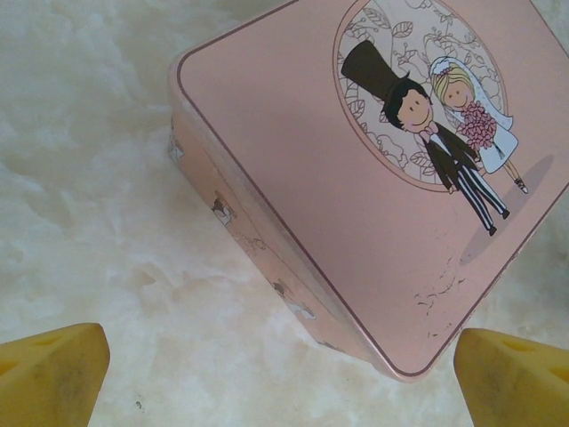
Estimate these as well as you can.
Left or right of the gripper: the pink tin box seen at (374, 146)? Right
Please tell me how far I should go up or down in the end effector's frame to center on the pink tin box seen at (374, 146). Up 1.1 in
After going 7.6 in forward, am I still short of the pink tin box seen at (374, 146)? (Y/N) N
